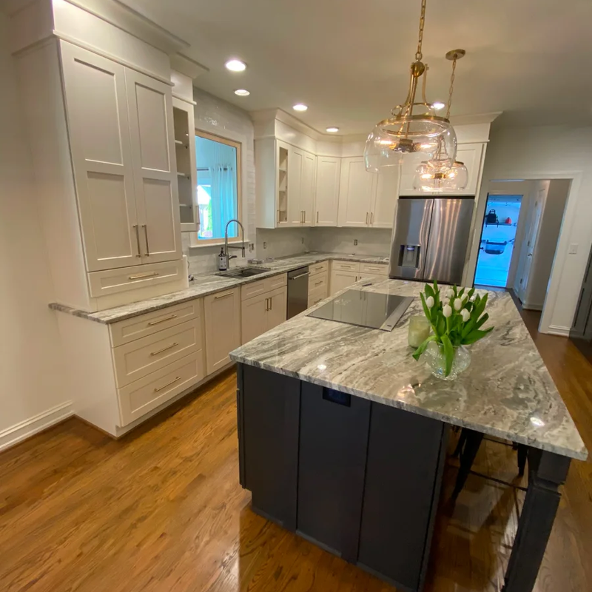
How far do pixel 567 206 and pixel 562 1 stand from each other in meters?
3.08

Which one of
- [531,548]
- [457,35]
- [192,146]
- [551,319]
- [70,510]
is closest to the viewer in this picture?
[531,548]

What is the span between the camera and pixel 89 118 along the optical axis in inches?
71.4

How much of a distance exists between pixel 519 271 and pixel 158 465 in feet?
22.7

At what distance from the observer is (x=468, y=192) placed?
379 cm

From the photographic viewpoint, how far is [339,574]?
139cm

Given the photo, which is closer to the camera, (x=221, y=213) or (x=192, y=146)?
(x=192, y=146)

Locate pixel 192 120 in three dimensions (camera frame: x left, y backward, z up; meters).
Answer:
(0.85, -2.63, 1.45)

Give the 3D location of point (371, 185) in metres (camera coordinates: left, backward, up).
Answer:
(-1.09, -4.57, 1.59)

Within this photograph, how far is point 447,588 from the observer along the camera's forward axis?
1341 millimetres

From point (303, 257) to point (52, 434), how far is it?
3.40 meters

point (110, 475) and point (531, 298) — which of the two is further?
point (531, 298)

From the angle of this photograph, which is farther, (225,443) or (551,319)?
(551,319)

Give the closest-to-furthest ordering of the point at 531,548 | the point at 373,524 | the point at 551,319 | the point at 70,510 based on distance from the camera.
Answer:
the point at 531,548
the point at 373,524
the point at 70,510
the point at 551,319

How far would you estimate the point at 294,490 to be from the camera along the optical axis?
1.49 metres

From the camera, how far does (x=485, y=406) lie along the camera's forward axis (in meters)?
1.08

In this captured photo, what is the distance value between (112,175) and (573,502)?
10.8 ft

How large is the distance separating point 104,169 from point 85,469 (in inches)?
71.5

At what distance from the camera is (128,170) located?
2.04 meters

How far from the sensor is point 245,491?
1.81 metres

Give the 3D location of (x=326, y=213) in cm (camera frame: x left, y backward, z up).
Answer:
(-47, -484, 126)

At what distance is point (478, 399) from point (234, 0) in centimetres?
229

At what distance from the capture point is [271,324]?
11.7 ft
